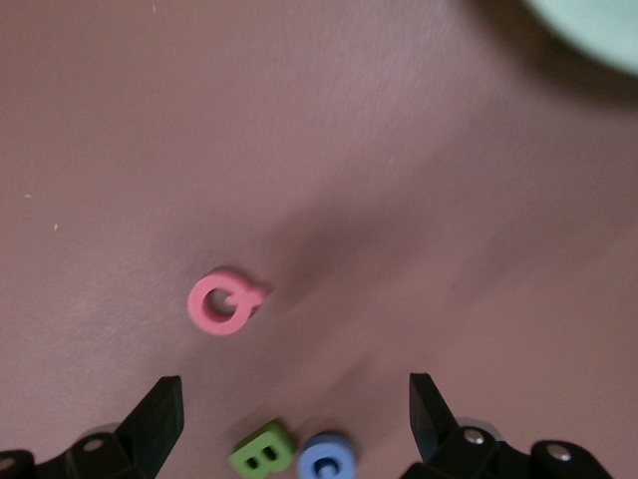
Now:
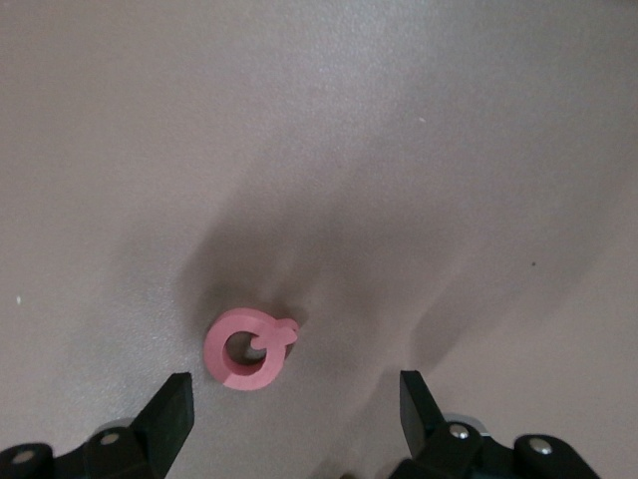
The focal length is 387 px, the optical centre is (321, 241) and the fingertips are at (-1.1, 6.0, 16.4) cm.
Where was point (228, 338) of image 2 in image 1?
[209, 291]
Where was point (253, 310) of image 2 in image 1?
[234, 274]
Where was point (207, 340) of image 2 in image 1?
[193, 291]
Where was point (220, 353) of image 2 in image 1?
[201, 302]
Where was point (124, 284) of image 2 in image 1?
[138, 233]
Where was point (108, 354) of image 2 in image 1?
[113, 283]
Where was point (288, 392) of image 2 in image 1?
[246, 343]
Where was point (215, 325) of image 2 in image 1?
[201, 281]
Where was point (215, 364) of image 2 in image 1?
[195, 309]
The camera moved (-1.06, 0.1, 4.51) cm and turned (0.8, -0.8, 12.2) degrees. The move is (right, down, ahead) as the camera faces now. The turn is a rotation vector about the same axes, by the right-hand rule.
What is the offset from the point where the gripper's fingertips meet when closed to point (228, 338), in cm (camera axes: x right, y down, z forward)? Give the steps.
Match in image 1: (209, 291)
Lens distortion: small
Without the rotation = (209, 291) rotated by (-0.8, 0.8, -12.2) degrees = (228, 318)
Shift in y = 318 - 338 = -20 px
Pixels from centre = 318 - 241 = 77 px
Depth = (focal length * move down - pixels from centre * move ahead) / shift = (387 * 0.1 - 77 * 4.51) / (-20) = (38.7 - 347.27) / (-20) = -308.57 / (-20) = 15.4 cm
Right of the camera = (x - centre x) * depth / focal length = (228 - 321) * 15.4 / 387 = -3.7 cm
Down from the camera = (y - centre y) * depth / focal length = (338 - 241) * 15.4 / 387 = 3.9 cm
From the fingertips = (right, down, depth) - fingertips = (-3.7, 3.9, 15.4) - (-1.1, 6.0, 16.4) = (-2.6, -2.1, -1.0) cm
Between the fingers? no
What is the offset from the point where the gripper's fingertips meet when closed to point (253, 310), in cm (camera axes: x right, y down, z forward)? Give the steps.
Match in image 1: (234, 274)
Lens distortion: small
Without the rotation = (234, 274) rotated by (-0.8, 0.8, -12.2) degrees = (249, 296)
Shift in y = 296 - 310 = -14 px
Pixels from centre = 296 - 241 = 55 px
Depth = (focal length * move down - pixels from centre * move ahead) / shift = (387 * 0.1 - 55 * 4.51) / (-14) = (38.7 - 248.05) / (-14) = -209.35 / (-14) = 15.0 cm
Right of the camera = (x - centre x) * depth / focal length = (253 - 321) * 15.0 / 387 = -2.6 cm
Down from the camera = (y - centre y) * depth / focal length = (310 - 241) * 15.0 / 387 = 2.7 cm
From the fingertips = (right, down, depth) - fingertips = (-2.6, 2.7, 15.0) - (-1.1, 6.0, 16.4) = (-1.5, -3.3, -1.4) cm
Between the fingers? no
